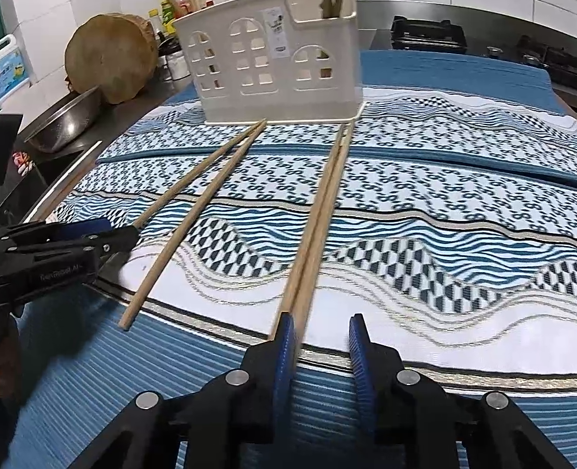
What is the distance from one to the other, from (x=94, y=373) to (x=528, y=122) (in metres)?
0.458

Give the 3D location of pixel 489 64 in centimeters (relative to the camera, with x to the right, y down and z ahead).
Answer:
(31.5, -28.5, 34.2)

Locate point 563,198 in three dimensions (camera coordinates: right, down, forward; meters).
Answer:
(0.215, -0.032, 0.159)

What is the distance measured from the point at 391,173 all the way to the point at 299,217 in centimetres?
7.8

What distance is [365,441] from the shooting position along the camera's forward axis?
101mm

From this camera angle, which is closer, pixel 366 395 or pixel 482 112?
pixel 366 395

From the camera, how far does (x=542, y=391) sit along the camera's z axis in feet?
0.285

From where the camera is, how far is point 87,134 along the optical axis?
2.035ft

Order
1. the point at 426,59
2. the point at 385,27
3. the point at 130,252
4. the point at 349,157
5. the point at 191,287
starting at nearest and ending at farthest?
the point at 191,287, the point at 130,252, the point at 349,157, the point at 426,59, the point at 385,27

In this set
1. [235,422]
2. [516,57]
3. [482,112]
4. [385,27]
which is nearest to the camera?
[235,422]

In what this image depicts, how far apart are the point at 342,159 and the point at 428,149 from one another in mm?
73

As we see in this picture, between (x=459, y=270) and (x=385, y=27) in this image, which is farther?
(x=385, y=27)

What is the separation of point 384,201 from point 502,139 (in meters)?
0.153

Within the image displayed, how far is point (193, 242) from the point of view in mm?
205

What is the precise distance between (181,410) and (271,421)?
0.086 ft

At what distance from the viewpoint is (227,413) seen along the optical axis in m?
0.064

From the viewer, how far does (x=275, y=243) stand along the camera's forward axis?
18.9cm

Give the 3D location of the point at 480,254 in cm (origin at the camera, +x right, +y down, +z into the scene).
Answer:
(11.1, 1.1, 14.7)

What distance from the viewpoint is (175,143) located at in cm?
32.7

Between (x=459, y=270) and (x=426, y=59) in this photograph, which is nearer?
(x=459, y=270)

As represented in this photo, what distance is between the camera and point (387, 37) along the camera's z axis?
0.716 metres

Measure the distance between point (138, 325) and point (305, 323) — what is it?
10.8cm

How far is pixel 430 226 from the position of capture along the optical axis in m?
0.171
